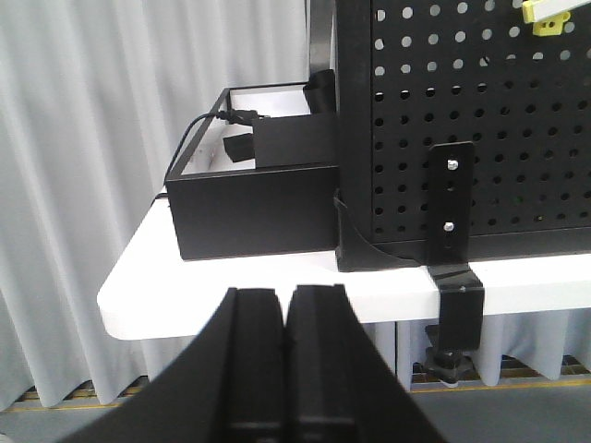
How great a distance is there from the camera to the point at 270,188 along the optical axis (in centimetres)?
35.2

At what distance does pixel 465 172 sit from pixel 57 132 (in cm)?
102.2

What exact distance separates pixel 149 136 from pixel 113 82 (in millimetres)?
140

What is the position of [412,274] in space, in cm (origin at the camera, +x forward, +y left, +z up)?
(33.6, -9.3, -5.3)

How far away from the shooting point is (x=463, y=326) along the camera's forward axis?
0.32 m

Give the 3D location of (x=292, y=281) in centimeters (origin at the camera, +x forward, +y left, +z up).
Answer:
(34.3, -0.5, -6.0)

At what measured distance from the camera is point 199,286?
0.35m

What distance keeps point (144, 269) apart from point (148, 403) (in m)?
0.33

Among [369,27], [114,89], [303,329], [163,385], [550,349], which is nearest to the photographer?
[163,385]

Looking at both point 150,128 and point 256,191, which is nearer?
point 256,191

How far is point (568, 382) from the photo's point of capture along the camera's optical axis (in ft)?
4.25

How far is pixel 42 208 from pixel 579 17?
3.698ft

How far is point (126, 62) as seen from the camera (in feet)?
3.33

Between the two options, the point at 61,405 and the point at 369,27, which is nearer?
the point at 369,27

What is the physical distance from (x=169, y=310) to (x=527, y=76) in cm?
28.6

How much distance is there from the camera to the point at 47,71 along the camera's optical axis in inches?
40.16

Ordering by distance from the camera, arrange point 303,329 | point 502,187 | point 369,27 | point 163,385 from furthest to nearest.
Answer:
1. point 502,187
2. point 369,27
3. point 303,329
4. point 163,385

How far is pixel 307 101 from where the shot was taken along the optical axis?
0.68 m

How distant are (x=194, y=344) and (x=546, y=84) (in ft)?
0.96

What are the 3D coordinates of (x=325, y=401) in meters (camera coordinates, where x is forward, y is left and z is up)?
(0.070, -0.006, -0.031)

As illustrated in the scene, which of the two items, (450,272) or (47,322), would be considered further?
(47,322)

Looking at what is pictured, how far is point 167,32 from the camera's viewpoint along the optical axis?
0.98 m

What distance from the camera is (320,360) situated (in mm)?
80
